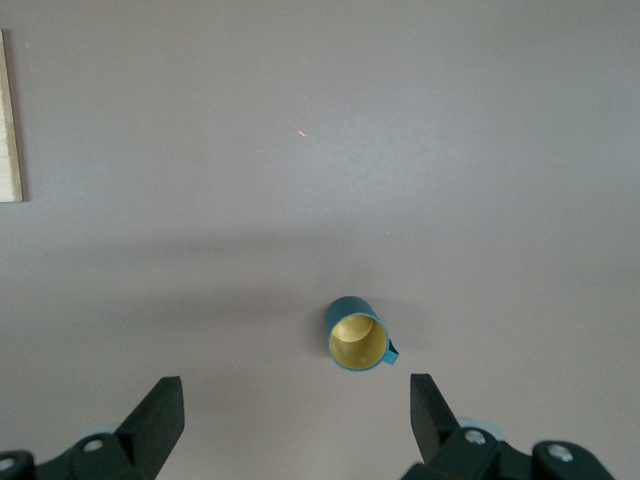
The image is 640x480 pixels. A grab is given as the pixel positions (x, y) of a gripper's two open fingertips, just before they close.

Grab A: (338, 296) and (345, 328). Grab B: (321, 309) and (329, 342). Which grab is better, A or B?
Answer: A

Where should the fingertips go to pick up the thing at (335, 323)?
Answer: [[340, 297], [344, 327]]

